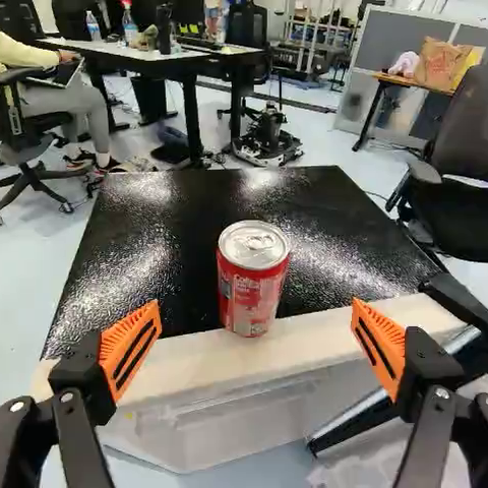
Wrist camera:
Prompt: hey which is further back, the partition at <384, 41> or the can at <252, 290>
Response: The partition

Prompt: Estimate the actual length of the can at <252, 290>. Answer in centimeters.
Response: 10.9 cm

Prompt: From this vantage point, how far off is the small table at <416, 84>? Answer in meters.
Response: 2.181 m

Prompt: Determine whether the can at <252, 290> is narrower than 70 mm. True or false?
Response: True

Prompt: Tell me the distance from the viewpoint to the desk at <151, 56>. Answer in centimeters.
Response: 139.2 cm

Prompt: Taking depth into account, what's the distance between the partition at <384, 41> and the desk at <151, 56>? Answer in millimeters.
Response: 2397 mm

